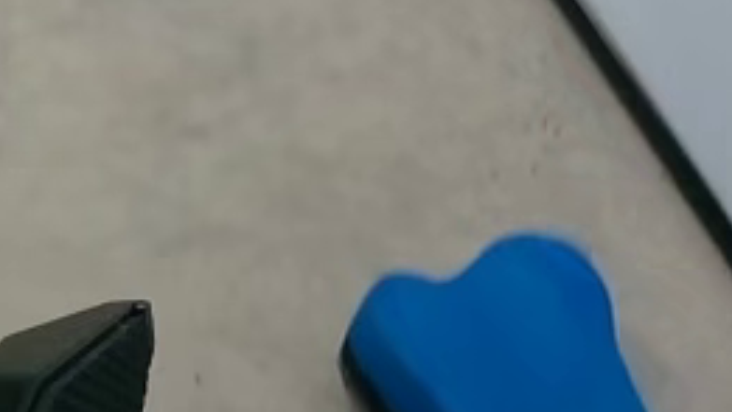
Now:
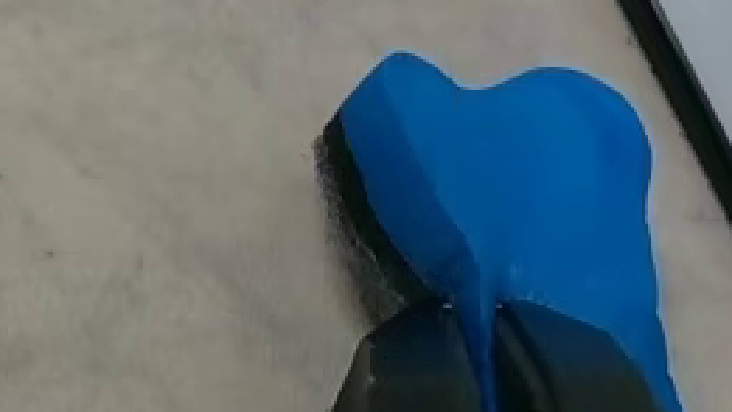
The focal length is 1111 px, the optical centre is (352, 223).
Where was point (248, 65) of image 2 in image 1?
[368, 261]
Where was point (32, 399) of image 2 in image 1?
out of view
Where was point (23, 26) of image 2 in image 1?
[196, 255]
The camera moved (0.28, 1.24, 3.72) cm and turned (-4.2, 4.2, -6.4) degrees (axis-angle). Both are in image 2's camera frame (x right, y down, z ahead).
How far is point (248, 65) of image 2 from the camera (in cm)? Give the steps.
In image 1: (368, 261)
Lens distortion: small
Without the rotation = (368, 261) rotated by (4.2, -4.2, 6.4) degrees = (287, 177)
Parallax in y = 177 - 65 = 112 px
Pixels from centre = 177 - 223 = -46 px
Depth = (focal length · move down - pixels from centre · move ahead) / parallax = (1111 · 1.24 - (-46) · 3.72) / 112 = (1377.64 - (-171.12)) / 112 = 1548.76 / 112 = 13.8 cm
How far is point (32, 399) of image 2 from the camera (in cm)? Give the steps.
In image 1: out of view, so can't triangulate
Depth by eye ≈ 10.7 cm
